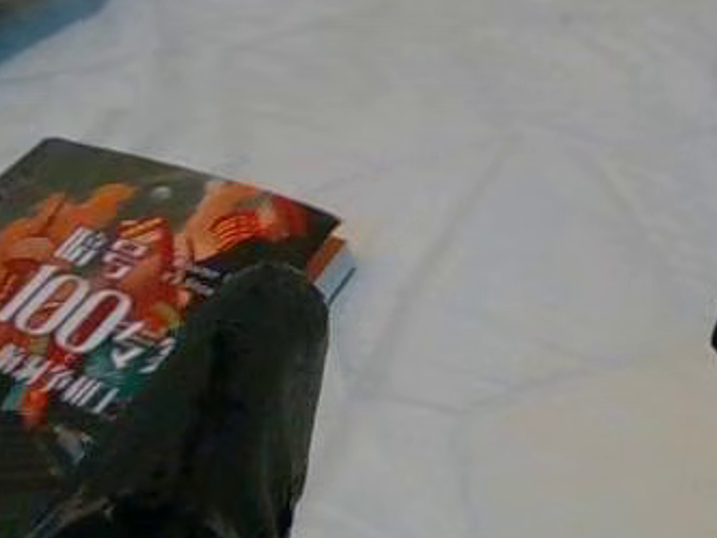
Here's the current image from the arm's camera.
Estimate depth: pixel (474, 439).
244 mm.
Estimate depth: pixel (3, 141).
391 mm.
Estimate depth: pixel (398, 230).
309 mm.
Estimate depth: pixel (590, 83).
350 mm.
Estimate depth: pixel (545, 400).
248 mm.
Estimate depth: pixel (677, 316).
258 mm.
